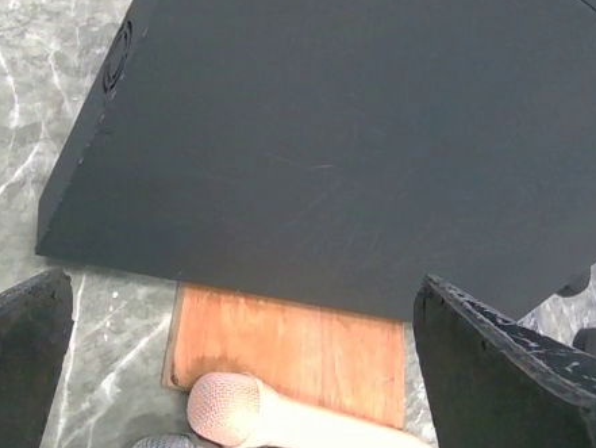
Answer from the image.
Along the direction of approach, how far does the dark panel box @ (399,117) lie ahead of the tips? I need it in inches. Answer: 7 in
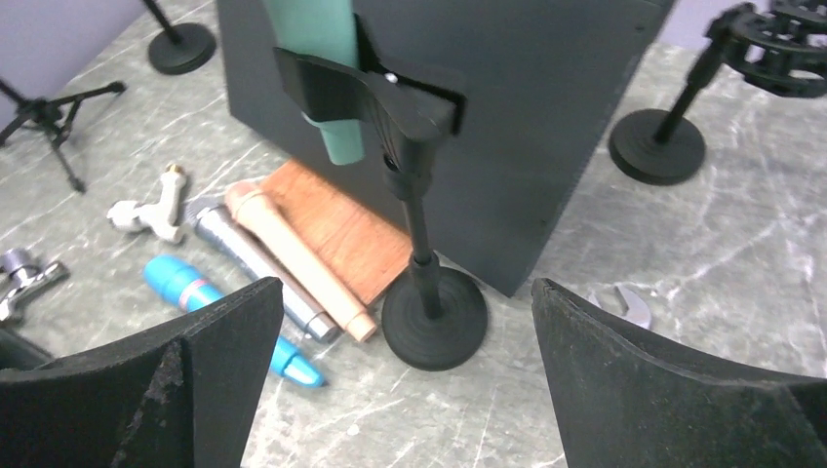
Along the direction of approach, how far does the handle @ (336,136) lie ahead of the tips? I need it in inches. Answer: 3 in
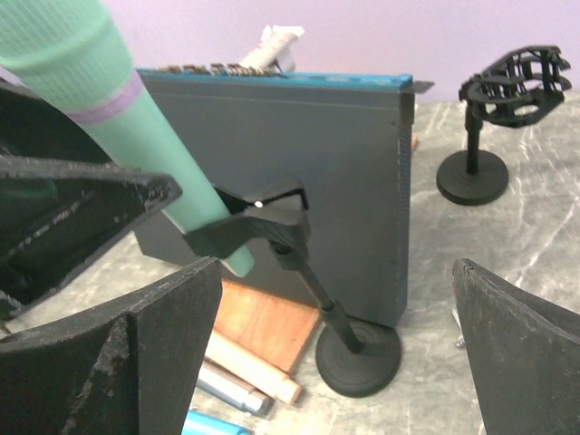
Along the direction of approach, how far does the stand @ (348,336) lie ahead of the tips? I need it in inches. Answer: 4 in
